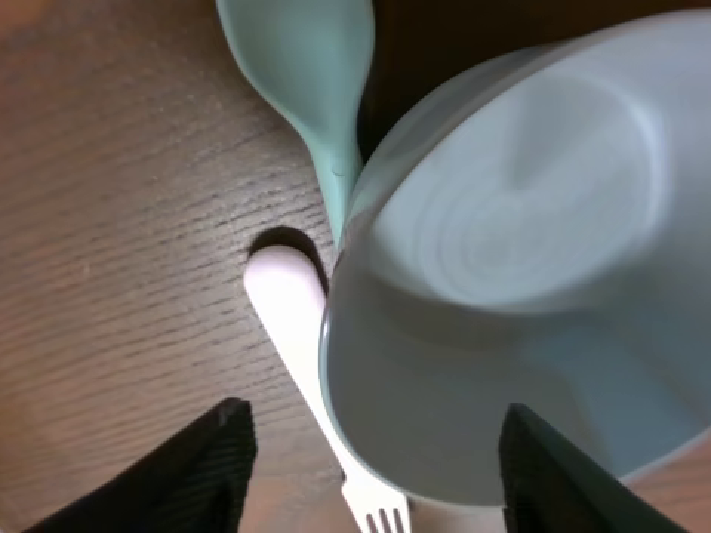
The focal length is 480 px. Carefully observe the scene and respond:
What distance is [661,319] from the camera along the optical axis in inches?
5.52

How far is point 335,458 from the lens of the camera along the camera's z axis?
19.8cm

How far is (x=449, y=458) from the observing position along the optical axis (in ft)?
0.421

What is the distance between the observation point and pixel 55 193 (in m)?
0.135

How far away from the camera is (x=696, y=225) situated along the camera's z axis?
128 mm

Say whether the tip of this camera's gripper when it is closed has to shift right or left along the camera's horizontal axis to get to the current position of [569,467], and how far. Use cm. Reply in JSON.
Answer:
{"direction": "right", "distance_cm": 2.7}

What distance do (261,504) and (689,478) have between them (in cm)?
19.5

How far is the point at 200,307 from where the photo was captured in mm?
156

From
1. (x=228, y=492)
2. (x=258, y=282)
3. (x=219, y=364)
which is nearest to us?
(x=228, y=492)

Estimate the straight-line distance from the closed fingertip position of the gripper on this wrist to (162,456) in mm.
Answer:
41

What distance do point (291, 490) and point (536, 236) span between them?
150 mm

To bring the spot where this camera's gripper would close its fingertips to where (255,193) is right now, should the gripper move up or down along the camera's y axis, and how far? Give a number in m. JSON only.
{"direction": "up", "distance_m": 0.055}

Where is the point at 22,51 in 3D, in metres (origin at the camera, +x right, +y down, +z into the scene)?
(-0.079, -0.051, 0.116)

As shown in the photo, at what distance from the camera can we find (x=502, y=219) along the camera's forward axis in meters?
0.140

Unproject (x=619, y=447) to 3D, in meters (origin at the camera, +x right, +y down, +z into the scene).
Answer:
(0.074, 0.051, 0.131)

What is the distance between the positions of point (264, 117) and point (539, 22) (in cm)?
7.2

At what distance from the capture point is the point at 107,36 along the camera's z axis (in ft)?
0.376

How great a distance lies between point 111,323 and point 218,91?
85mm

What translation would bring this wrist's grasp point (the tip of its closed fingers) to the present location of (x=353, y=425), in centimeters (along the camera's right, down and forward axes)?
(-0.4, 0.1, 1.2)

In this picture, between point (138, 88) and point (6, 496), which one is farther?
point (6, 496)

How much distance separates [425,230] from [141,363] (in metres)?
0.108

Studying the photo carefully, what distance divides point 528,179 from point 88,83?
0.117m

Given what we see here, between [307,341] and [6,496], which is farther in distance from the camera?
[6,496]

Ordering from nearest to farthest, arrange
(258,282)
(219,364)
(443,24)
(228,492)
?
1. (228,492)
2. (443,24)
3. (258,282)
4. (219,364)

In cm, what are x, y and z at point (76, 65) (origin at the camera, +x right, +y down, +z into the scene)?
(-6.8, -4.9, 11.8)

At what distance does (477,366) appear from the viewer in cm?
15.0

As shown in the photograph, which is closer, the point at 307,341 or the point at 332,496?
the point at 307,341
